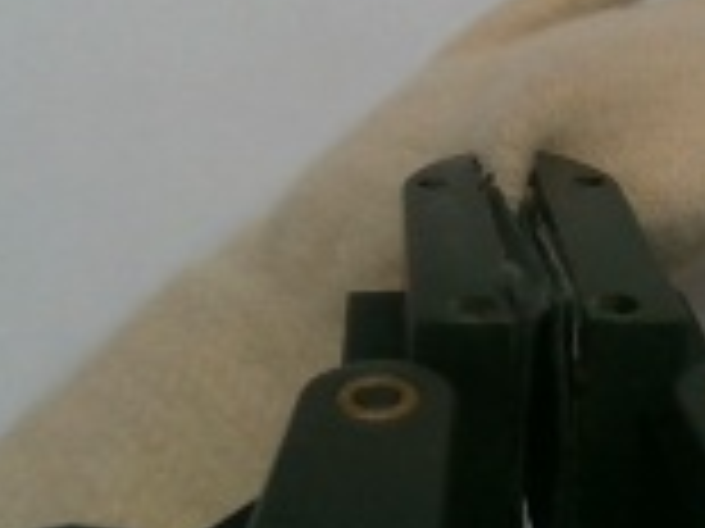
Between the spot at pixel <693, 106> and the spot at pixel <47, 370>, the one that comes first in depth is the spot at pixel <693, 106>.
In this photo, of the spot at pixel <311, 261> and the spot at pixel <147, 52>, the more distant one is the spot at pixel <147, 52>.
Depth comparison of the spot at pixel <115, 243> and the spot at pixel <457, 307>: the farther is the spot at pixel <115, 243>.
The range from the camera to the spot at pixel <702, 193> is 0.132 m.
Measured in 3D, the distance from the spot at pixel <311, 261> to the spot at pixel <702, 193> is 0.067 m.
